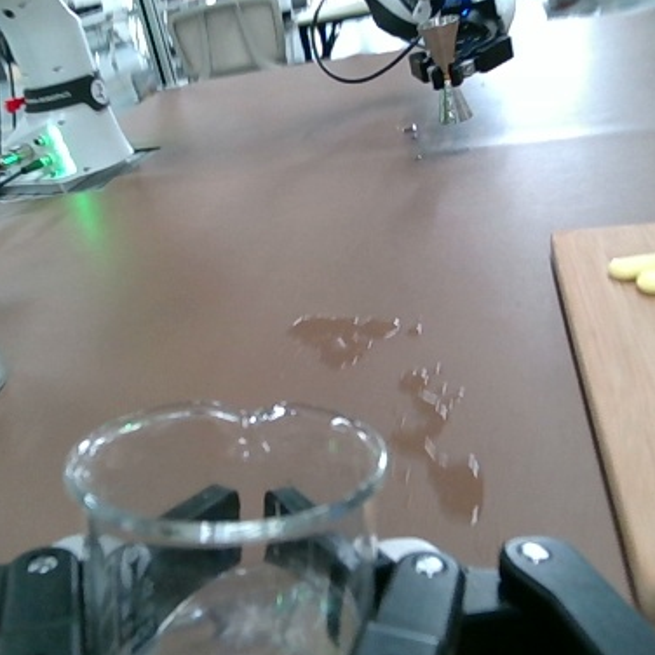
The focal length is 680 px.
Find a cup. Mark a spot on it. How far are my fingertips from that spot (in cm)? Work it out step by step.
Where the fingertips would meet: pixel (259, 506), depth ≈ 16.4 cm
Cup: pixel (232, 537), depth ≈ 10.5 cm
Ahead = object depth − fingertip depth = 10.5 − 16.4 = -5.9 cm
Right of the fingertips ≈ 0.0 cm
Down from the fingertips ≈ -1.7 cm
Straight-line distance = √(ahead² + right² + down²) = √((-5.9)² + 0.0² + (-1.7)²) = 6.1 cm
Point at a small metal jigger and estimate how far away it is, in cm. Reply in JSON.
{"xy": [441, 30], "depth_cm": 80.7}
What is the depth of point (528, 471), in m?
0.353
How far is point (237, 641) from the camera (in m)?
0.100
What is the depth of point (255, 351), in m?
0.513
